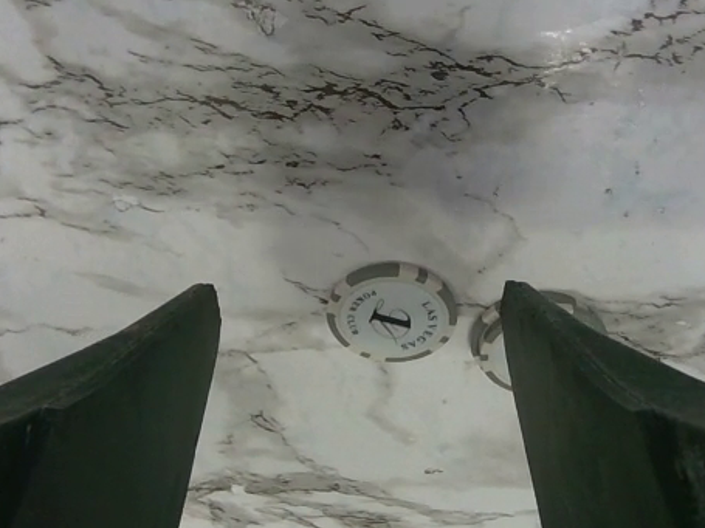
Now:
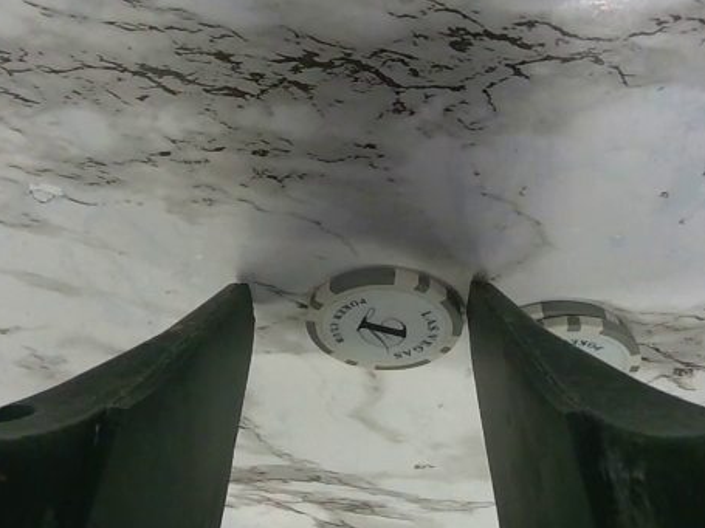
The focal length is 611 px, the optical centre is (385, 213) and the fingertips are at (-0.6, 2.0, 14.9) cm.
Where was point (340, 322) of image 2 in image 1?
[355, 314]
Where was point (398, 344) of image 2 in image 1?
[404, 335]
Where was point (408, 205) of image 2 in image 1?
[407, 205]
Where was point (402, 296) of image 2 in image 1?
[405, 287]
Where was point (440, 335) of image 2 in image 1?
[439, 325]
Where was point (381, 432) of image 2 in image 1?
[394, 433]
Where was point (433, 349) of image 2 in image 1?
[433, 339]
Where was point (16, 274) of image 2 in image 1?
[91, 277]
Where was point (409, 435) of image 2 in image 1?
[419, 435]
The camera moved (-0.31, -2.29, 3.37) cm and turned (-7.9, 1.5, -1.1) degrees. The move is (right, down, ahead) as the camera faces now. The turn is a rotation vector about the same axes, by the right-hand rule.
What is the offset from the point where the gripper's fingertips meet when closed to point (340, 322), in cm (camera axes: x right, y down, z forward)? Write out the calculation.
In image 1: (355, 314)
Lens distortion: small
Without the rotation = (355, 314) rotated by (7.9, -1.5, 1.1) degrees = (338, 228)
Shift in y = 228 − 322 = -94 px
Pixels from centre = 228 − 213 = 15 px
Depth = (focal length × move down − pixels from centre × move ahead) / shift = (611 × (-2.29) − 15 × 3.37) / (-94) = (-1399.19 − 50.55) / (-94) = -1449.74 / (-94) = 15.4 cm
Right of the camera = (x − centre x) × depth / focal length = (340 − 385) × 15.4 / 611 = -1.1 cm
Down from the camera = (y − centre y) × depth / focal length = (322 − 213) × 15.4 / 611 = 2.7 cm
From the fingertips = (right, down, depth) − fingertips = (-1.1, 2.7, 15.4) − (-0.6, 2.0, 14.9) = (-0.5, 0.7, 0.5) cm
Between the fingers? yes
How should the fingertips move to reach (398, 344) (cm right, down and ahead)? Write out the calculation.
In image 1: (404, 335)
Lens distortion: small
Without the rotation = (404, 335) rotated by (7.9, -1.5, 1.1) degrees = (386, 249)
Shift in y = 249 − 344 = -95 px
Pixels from centre = 249 − 213 = 36 px
Depth = (focal length × move down − pixels from centre × move ahead) / shift = (611 × (-2.29) − 36 × 3.37) / (-95) = (-1399.19 − 121.32) / (-95) = -1520.51 / (-95) = 16.0 cm
Right of the camera = (x − centre x) × depth / focal length = (398 − 385) × 16.0 / 611 = 0.3 cm
Down from the camera = (y − centre y) × depth / focal length = (344 − 213) × 16.0 / 611 = 3.4 cm
From the fingertips = (right, down, depth) − fingertips = (0.3, 3.4, 16.0) − (-0.6, 2.0, 14.9) = (0.9, 1.4, 1.1) cm
Between the fingers? maybe
